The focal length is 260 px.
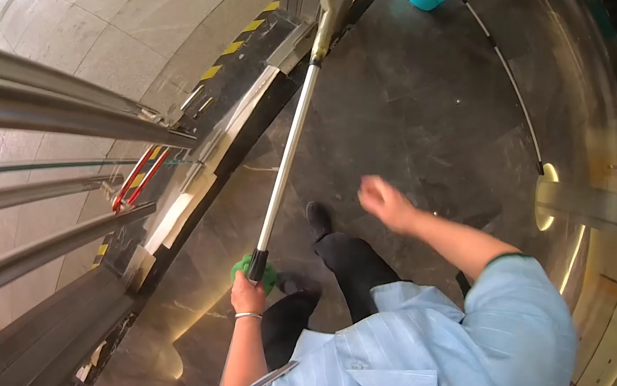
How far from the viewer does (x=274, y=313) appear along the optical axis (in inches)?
27.25

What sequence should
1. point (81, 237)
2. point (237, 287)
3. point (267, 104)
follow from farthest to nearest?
point (267, 104) → point (237, 287) → point (81, 237)

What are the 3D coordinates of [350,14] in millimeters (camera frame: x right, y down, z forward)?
(253, -944, 1106)

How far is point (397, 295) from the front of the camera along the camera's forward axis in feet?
1.61

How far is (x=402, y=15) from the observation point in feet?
3.83

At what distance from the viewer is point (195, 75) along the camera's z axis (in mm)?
1050

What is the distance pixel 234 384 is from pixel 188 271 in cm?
89.5

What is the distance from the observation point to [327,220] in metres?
1.16

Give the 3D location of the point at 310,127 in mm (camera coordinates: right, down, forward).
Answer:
(12, -290, 1115)

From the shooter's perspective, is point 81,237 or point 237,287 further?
point 237,287

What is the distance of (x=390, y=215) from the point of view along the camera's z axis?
485 millimetres

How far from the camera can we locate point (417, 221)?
45.3 cm

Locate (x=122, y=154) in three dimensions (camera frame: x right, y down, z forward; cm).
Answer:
(-92.1, -20.7, 102.4)

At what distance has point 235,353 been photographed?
42.2 cm

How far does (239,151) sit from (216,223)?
34.8cm

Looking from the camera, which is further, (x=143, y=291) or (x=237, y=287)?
(x=143, y=291)

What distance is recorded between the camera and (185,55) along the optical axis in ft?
3.38

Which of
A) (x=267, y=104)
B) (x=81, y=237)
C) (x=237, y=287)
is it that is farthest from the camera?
(x=267, y=104)

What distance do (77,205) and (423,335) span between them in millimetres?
1553

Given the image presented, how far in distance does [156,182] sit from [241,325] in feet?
2.79

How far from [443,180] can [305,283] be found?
91.4 centimetres

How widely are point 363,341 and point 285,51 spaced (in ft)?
3.88
